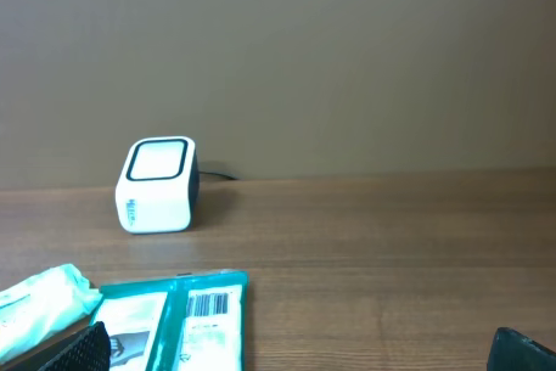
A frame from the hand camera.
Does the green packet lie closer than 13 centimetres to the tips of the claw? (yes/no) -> No
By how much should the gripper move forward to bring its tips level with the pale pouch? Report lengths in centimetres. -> 17.9 centimetres
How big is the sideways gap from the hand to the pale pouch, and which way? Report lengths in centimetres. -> Left 24.2 centimetres
